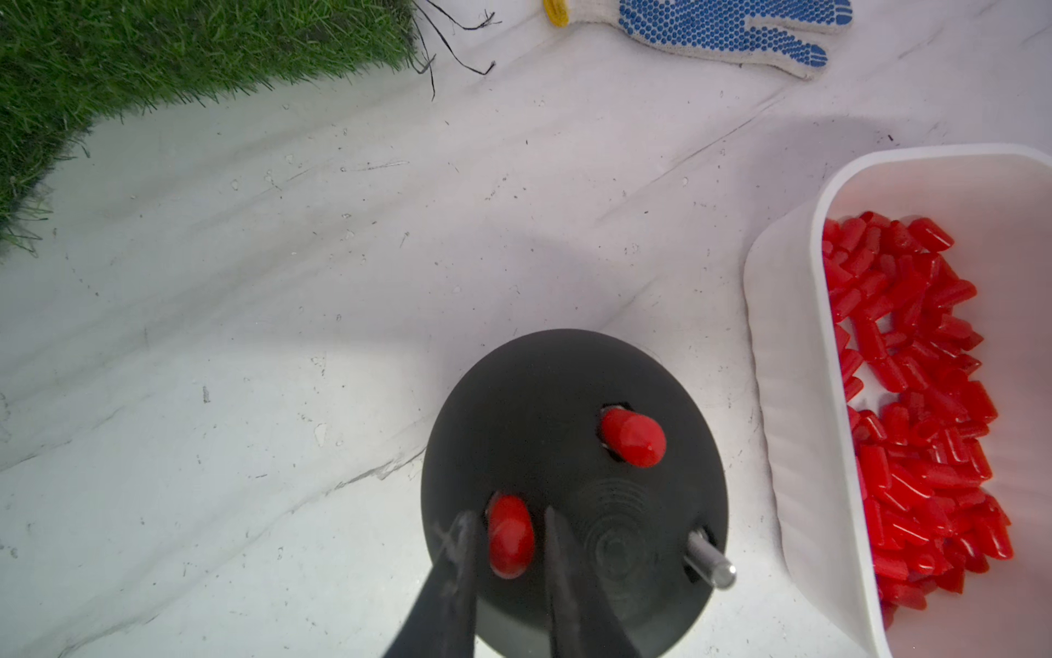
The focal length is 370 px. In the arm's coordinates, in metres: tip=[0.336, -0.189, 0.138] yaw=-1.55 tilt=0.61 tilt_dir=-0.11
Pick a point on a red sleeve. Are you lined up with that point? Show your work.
Red sleeve: at (510, 539)
Spot straight below the gripper: (518, 533)
Offset right in the image ≈ -0.003 m
Offset up in the image ≈ 0.002 m
Image right, in the arm's axes = (cos(yaw), sin(yaw)) = (cos(-1.55), sin(-1.55)) = (0.021, -1.000)
Image up, in the arm's axes = (-sin(yaw), cos(yaw)) = (1.000, 0.021)
Move = offset right · image right + offset up · image up = -0.003 · (0.021, -1.000) + 0.002 · (1.000, 0.021) = (0.002, 0.003) m
New position = tip + move = (0.336, -0.189) + (0.002, 0.003) = (0.338, -0.186) m
Distance to move = √(0.002² + 0.003²) = 0.004 m
Lined up (within 0.02 m)? 0.004 < 0.02, so yes
